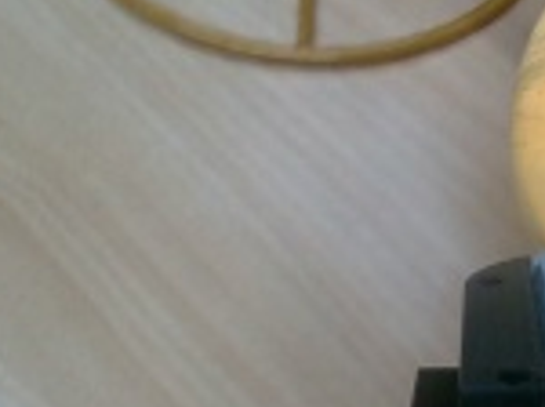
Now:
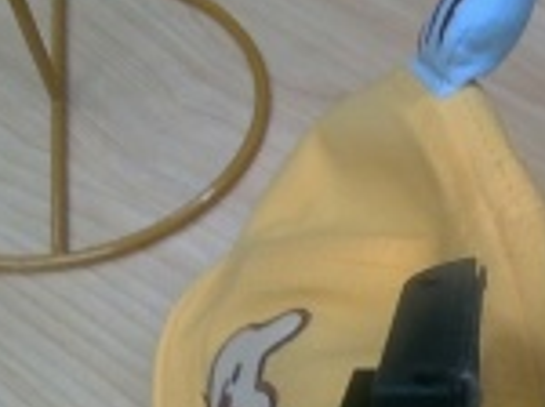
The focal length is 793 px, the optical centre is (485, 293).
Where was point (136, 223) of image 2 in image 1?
[391, 31]
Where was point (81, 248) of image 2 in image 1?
[327, 47]
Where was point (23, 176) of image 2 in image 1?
out of view
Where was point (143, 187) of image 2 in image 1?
out of view
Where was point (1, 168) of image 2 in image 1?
out of view
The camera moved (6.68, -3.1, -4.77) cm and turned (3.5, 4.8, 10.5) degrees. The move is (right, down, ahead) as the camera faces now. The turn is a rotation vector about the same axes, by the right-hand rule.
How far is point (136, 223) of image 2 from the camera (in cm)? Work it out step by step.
Same point in image 1: (391, 31)
Lens distortion: small
With the camera's turn undone = (391, 31) rotated by (-3.5, -4.8, -10.5) degrees = (283, 107)
Parallax in x = 283 - 136 = 147 px
Pixels from centre = 283 - 485 = -202 px
Depth = (focal length * move right - pixels from centre * move ahead) / parallax = (793 * 6.68 - (-202) * (-4.77)) / 147 = (5297.24 - 963.54) / 147 = 4333.7 / 147 = 29.5 cm
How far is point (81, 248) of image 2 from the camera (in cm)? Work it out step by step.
Same point in image 1: (327, 47)
Lens distortion: small
With the camera's turn undone = (327, 47) rotated by (-3.5, -4.8, -10.5) degrees = (222, 133)
Parallax in x = 222 - 81 = 141 px
Pixels from centre = 222 - 485 = -263 px
Depth = (focal length * move right - pixels from centre * move ahead) / parallax = (793 * 6.68 - (-263) * (-4.77)) / 141 = (5297.24 - 1254.51) / 141 = 4042.73 / 141 = 28.7 cm
